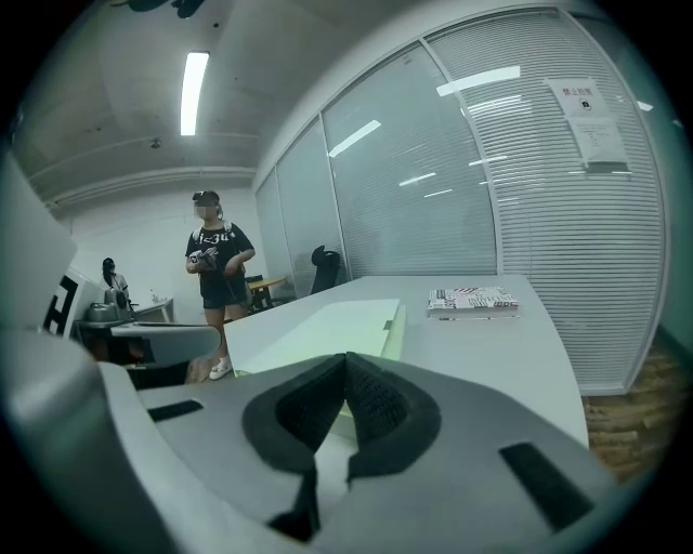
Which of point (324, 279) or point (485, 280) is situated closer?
point (485, 280)

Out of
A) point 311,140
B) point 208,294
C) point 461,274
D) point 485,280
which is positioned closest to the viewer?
point 485,280

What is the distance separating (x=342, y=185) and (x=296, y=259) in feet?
3.664

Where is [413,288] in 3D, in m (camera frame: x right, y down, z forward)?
(0.316, 0.064, 0.732)

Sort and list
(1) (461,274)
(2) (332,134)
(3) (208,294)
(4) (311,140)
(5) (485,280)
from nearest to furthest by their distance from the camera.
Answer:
(5) (485,280), (1) (461,274), (3) (208,294), (2) (332,134), (4) (311,140)

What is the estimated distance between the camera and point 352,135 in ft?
3.437

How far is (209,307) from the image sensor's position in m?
1.057

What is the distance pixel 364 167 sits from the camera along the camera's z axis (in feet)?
3.476

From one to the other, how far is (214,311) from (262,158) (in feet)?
8.228

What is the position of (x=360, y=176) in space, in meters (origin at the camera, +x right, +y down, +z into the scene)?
(0.109, -0.725, 1.105)

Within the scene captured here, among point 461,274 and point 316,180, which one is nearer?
point 461,274

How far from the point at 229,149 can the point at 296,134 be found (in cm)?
157.5

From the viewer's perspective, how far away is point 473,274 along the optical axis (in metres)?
0.744

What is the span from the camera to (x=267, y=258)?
2.748 m

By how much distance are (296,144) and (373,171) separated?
120.9 centimetres

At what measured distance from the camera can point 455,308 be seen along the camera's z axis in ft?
1.235

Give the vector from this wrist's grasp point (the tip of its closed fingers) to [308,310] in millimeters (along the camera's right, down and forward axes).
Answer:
(-155, 101, 589)

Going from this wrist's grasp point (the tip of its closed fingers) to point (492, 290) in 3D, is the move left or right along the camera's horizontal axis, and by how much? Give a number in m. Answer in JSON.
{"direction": "right", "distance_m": 0.467}

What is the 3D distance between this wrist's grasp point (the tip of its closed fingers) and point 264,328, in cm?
54.5

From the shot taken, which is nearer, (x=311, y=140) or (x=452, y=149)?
(x=452, y=149)

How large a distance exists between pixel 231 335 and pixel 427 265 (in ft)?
3.424

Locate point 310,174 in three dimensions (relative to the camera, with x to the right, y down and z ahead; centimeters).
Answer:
(-35.4, -101.0, 148.5)

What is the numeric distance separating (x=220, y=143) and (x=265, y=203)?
4.281 ft

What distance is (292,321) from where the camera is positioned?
58.4 cm

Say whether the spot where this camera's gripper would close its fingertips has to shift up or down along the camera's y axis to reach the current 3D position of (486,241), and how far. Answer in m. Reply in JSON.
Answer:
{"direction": "up", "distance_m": 0.220}

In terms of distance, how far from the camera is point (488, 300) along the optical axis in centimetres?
36.0

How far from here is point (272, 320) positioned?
621 mm
